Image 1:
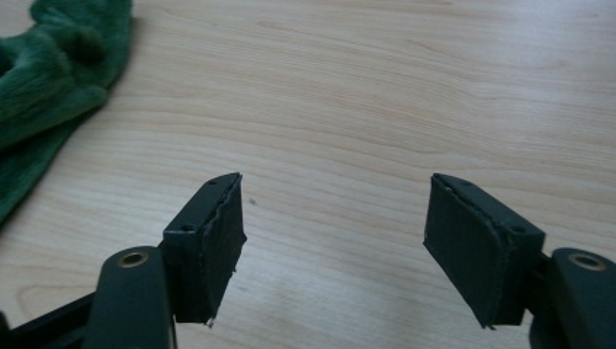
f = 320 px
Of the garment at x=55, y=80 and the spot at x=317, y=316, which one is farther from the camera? the garment at x=55, y=80
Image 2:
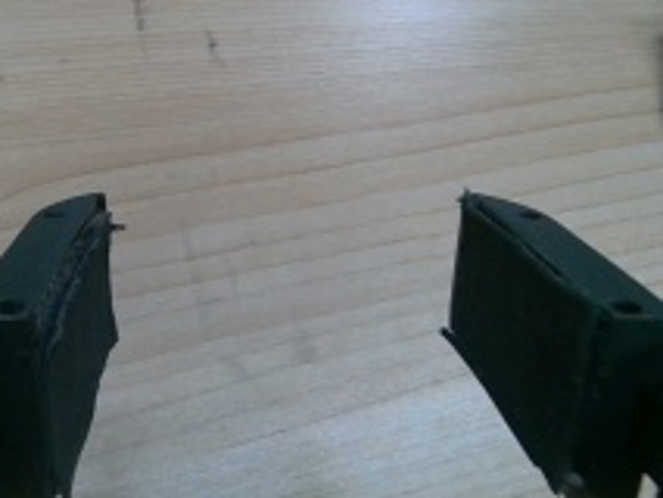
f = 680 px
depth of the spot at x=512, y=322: about 9.3 cm
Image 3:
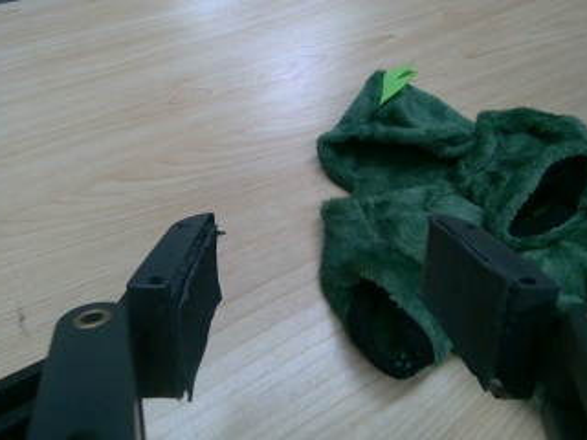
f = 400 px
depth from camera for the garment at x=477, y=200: about 22.6 cm
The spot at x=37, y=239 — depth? about 20.7 cm
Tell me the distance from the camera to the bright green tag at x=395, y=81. about 24.7 cm
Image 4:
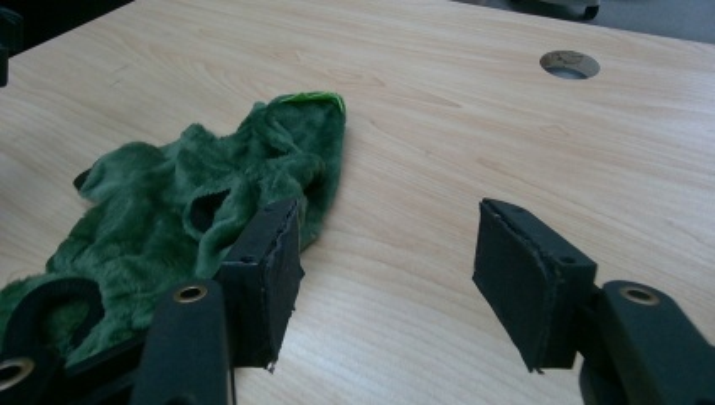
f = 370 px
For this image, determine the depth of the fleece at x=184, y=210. about 22.3 cm
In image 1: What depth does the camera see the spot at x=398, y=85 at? about 19.4 cm
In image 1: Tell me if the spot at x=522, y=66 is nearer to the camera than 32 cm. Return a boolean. true
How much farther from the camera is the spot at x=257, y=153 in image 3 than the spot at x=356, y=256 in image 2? 7.8 cm
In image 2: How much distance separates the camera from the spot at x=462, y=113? about 21.2 cm
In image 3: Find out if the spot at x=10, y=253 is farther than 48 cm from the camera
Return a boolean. false
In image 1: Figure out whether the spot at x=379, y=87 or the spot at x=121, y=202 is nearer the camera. the spot at x=121, y=202
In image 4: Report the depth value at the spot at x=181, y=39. about 42.0 cm
